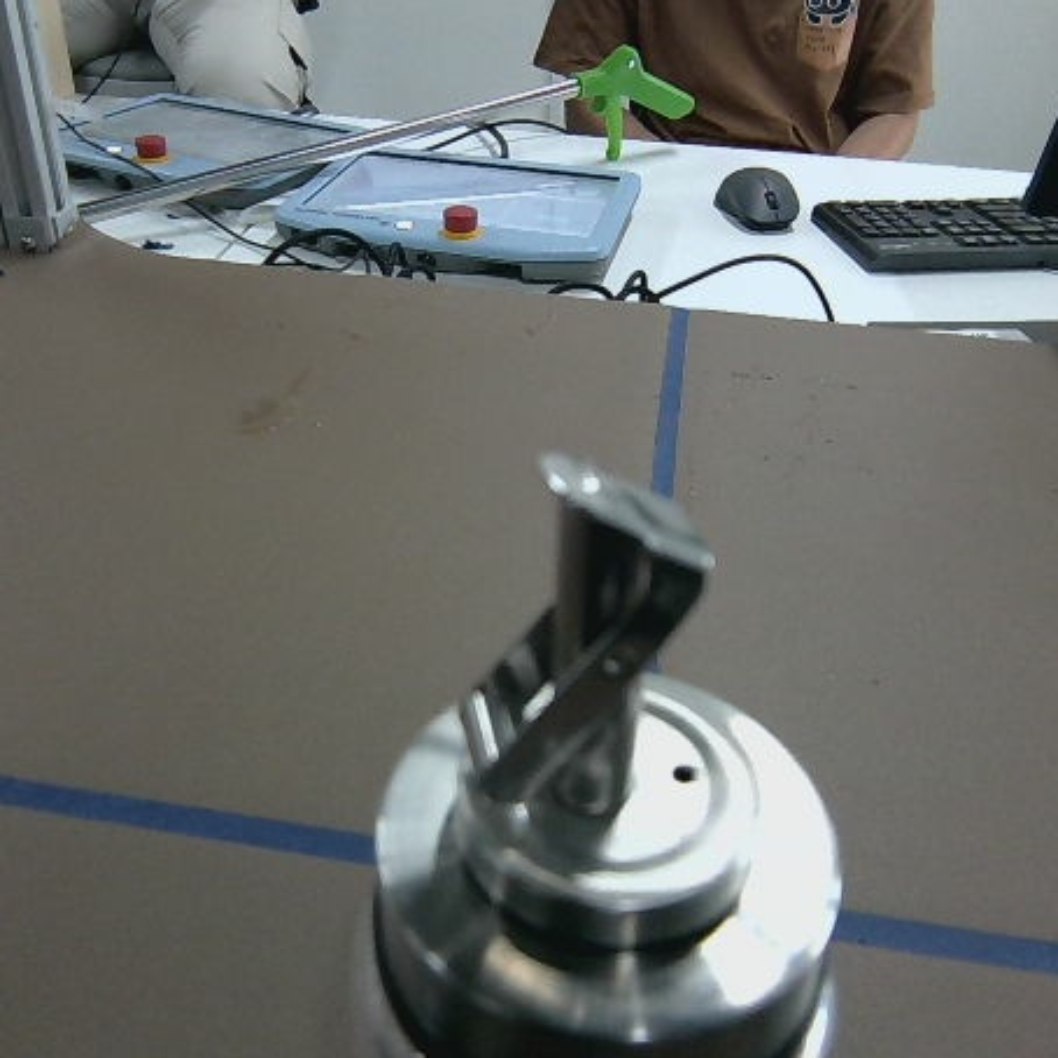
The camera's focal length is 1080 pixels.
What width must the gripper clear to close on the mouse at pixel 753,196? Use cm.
~7.9 centimetres
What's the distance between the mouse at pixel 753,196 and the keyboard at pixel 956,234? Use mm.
~187 millimetres
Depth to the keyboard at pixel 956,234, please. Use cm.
~98.1 centimetres
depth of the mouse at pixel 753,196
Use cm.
~103.3 centimetres
